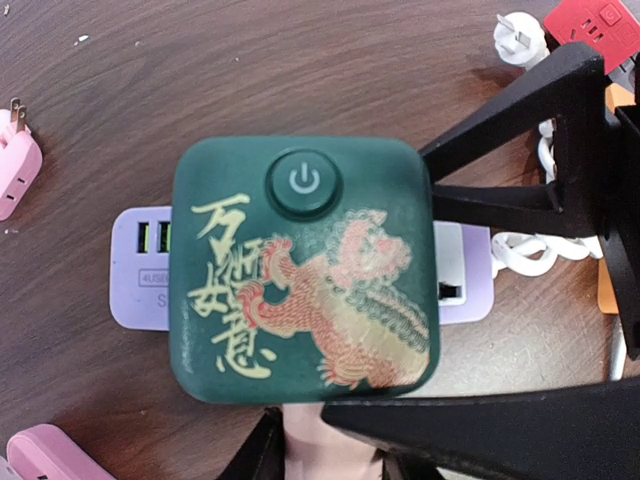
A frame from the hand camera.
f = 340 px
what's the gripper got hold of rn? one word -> Cube
Do you think the dark green cube plug at (300, 270) or the purple socket at (135, 270) is closer to the camera? Answer in a sentence. -> Between the dark green cube plug at (300, 270) and the purple socket at (135, 270), the lens is nearest to the dark green cube plug.
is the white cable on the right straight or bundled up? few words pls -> Bundled up
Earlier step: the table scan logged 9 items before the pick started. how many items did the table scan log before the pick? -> The scan logged 9 items before the pick.
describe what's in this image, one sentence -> A dark green cube with a power button, gold Chinese characters and a red and gold animal design is seen close up among black gripper fingers, with a lavender power strip and other plugs on a wood-look table behind it.
